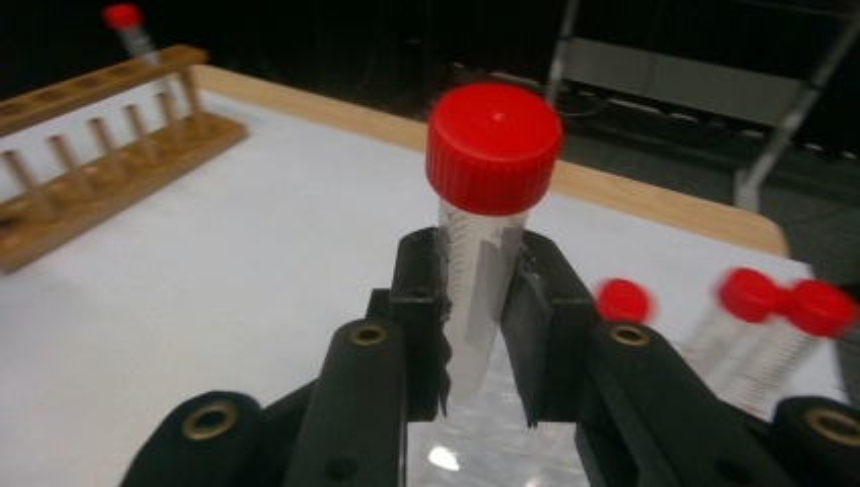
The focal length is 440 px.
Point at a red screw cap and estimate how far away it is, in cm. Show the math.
Position in the image: (751, 297)
Edge pixels: (733, 312), (767, 278)
Span in the image = √((767 - 733)² + (312 - 278)²) = 48 px
True span ≈ 1.9 cm
Depth = focal length · true span / span in the image = 440 · 1.9 / 48 = 17.4 cm
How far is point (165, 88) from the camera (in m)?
0.41
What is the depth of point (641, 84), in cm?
154.2
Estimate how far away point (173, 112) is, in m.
0.40
